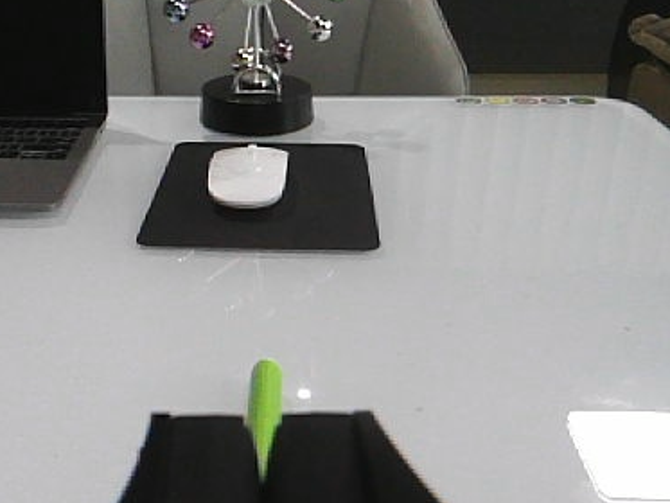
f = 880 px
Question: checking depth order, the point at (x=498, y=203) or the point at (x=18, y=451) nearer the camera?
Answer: The point at (x=18, y=451), it seems.

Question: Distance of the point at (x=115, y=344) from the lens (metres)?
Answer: Maybe 0.475 metres.

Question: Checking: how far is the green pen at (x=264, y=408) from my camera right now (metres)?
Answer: That's 0.411 metres.

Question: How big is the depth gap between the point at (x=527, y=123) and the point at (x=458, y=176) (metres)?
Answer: 0.125 metres, approximately.

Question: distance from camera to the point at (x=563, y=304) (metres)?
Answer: About 0.538 metres.

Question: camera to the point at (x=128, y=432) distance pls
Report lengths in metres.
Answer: Its depth is about 0.408 metres.

